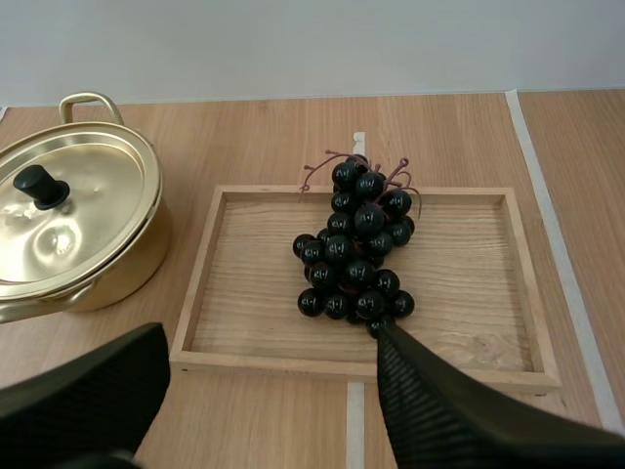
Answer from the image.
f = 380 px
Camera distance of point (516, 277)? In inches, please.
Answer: 11.3 inches, roughly.
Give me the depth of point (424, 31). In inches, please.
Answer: Maybe 14.0 inches.
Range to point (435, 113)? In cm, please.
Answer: It's about 39.9 centimeters away.
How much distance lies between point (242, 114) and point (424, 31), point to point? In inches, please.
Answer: About 8.2 inches, straight-line.
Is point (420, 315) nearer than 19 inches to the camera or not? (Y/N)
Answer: Y.
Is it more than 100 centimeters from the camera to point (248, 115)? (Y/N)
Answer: N.
